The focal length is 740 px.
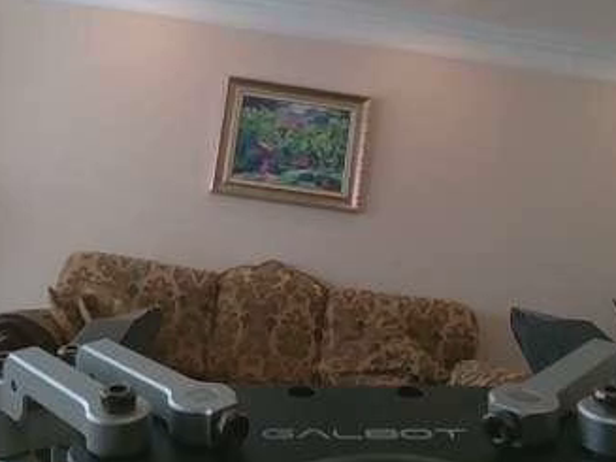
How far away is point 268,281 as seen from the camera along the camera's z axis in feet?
11.914

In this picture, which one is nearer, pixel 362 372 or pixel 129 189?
pixel 362 372

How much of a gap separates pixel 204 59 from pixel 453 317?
6.143 ft

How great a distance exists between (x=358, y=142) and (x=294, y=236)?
61.4 cm

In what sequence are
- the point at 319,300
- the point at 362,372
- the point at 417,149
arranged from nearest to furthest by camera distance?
the point at 362,372 → the point at 319,300 → the point at 417,149

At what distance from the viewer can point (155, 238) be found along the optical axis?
150.97 inches

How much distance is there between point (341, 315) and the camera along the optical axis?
11.770ft

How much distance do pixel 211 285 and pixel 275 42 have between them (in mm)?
1387

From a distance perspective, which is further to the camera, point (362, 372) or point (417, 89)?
point (417, 89)

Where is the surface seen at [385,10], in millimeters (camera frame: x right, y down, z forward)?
(430, -1231, 4023)

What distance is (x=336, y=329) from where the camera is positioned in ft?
11.718

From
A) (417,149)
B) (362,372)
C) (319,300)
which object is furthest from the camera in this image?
(417,149)

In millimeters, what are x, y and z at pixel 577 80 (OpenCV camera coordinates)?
(1532, -858, 4135)

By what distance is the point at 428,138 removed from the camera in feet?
13.192

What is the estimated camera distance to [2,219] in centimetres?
377.0

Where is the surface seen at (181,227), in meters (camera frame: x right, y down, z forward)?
(-0.657, -0.024, 3.853)

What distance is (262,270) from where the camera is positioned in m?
3.690

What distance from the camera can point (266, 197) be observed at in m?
3.907

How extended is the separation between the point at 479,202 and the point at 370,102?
80.2cm

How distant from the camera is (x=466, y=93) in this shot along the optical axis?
406.4cm

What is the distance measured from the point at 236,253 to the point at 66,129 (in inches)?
43.66

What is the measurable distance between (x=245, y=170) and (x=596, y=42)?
84.12 inches
